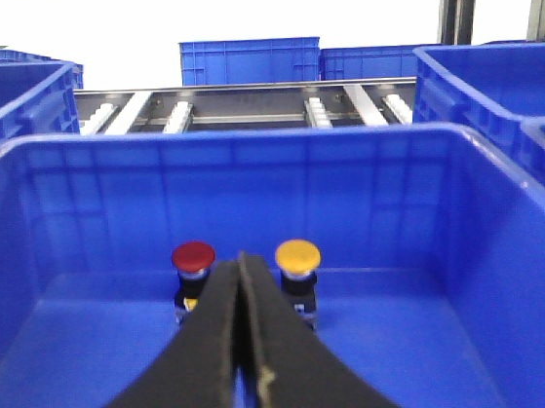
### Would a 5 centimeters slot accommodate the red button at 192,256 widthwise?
yes

